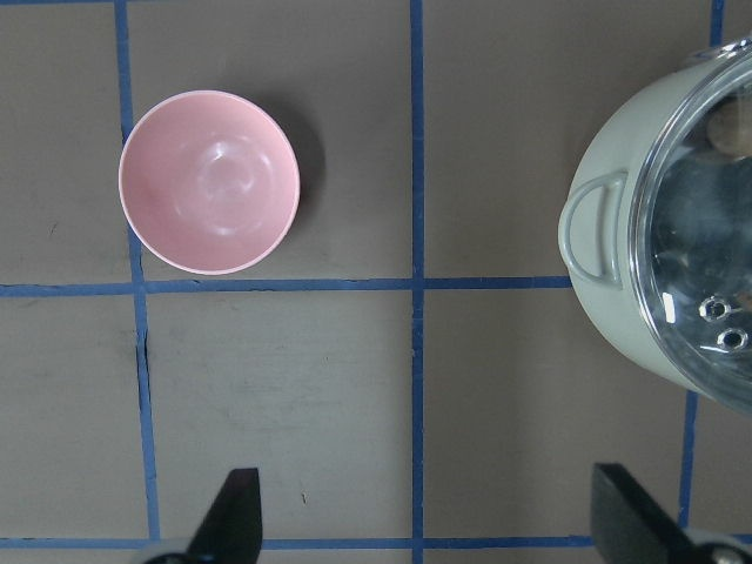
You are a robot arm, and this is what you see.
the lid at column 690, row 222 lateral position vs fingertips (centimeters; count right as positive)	23
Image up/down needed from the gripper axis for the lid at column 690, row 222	up
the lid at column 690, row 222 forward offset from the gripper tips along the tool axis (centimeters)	26
